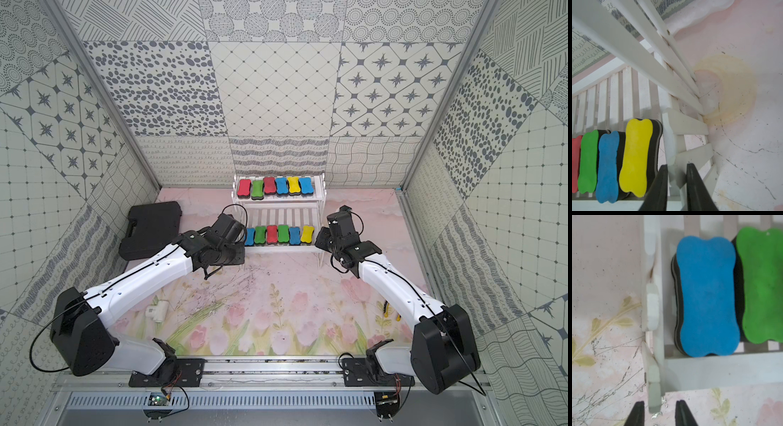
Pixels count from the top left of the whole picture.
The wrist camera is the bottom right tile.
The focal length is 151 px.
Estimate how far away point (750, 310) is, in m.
0.094
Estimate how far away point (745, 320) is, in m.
0.094
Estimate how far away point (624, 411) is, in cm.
22.9
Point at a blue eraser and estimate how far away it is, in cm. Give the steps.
Pixel: (706, 296)
Opposite edges: (703, 239), (707, 355)
Apparent span = √((707 - 703)² + (355 - 239)²) = 116 px
Real span ≈ 6.8 cm
Distance from the camera = focal length × real span / apparent span = 151 × 6.8 / 116 = 8.9 cm
